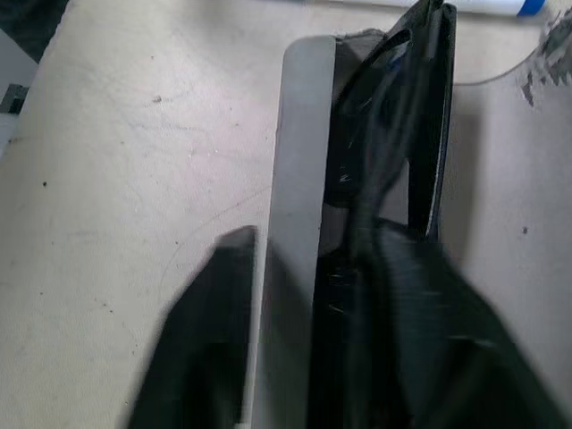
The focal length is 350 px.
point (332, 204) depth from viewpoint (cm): 10.1
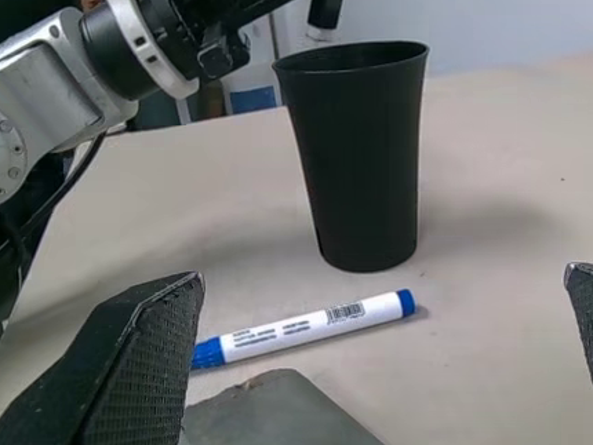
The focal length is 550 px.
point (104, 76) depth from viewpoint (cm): 28.9
